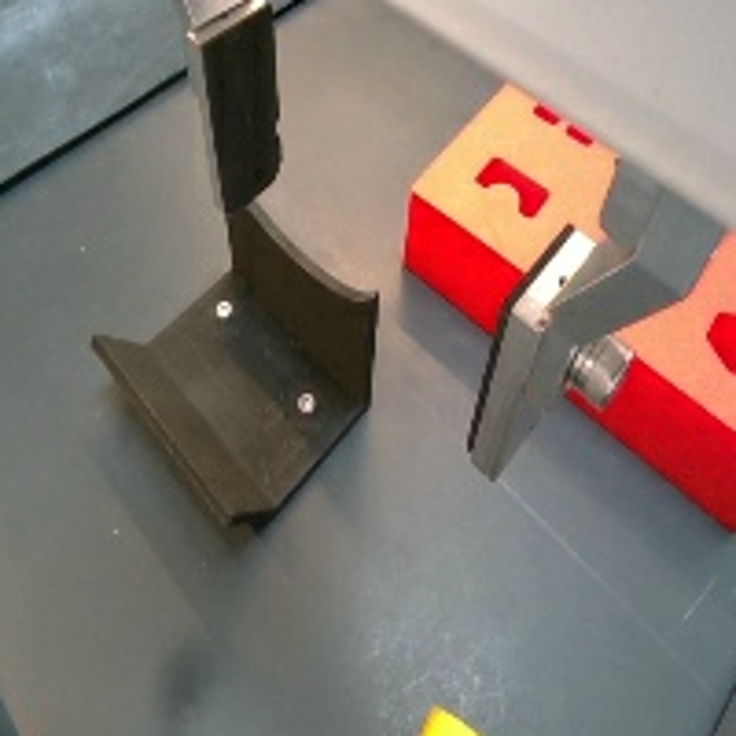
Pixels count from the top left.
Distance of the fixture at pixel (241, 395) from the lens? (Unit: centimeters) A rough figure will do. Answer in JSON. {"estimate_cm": 34}
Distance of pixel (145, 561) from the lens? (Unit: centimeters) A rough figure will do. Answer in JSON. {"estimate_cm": 29}
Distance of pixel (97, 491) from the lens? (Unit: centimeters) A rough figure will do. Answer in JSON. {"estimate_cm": 31}
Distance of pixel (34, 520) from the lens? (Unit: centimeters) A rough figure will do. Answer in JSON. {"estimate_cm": 30}
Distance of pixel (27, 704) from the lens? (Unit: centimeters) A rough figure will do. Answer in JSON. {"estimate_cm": 26}
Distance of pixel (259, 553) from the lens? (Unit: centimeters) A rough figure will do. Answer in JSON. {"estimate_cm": 30}
